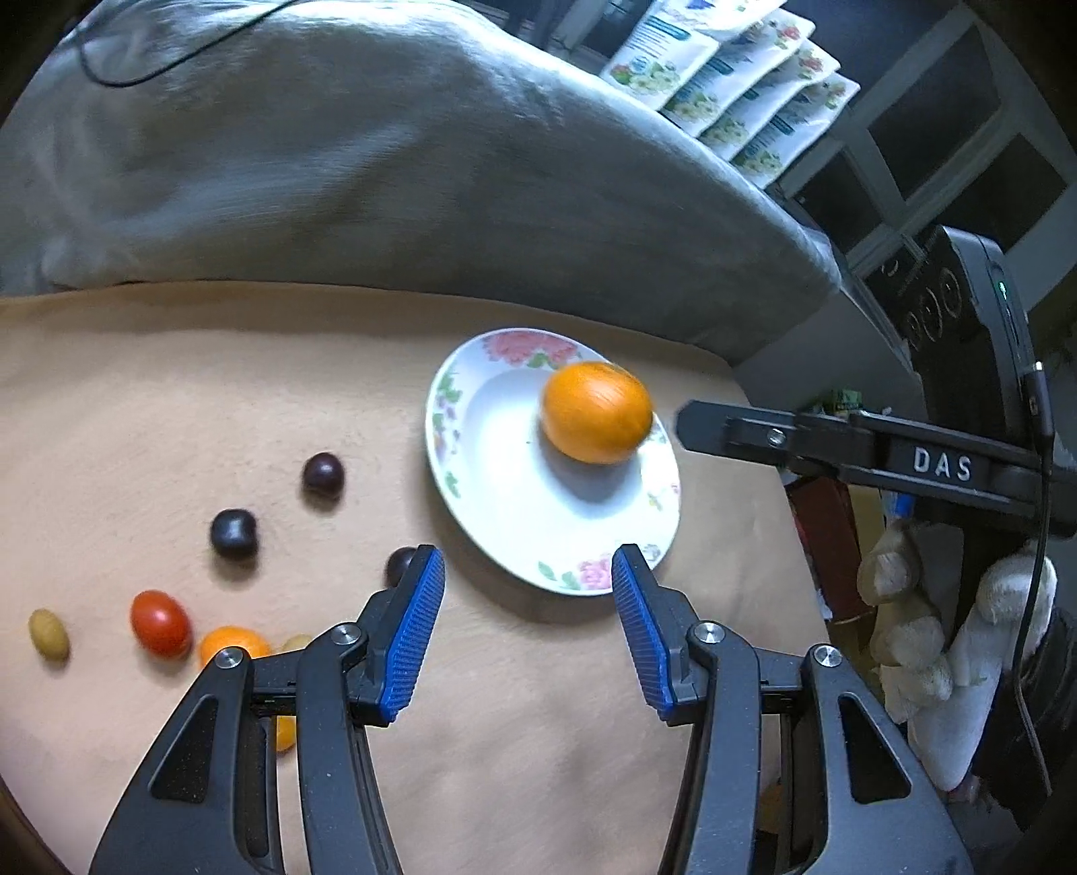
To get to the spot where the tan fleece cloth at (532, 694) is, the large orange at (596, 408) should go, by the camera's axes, 37 mm left, 156 mm down and 41 mm back.
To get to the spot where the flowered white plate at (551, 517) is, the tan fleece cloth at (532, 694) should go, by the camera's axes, 12 mm right, 91 mm up and 53 mm forward.
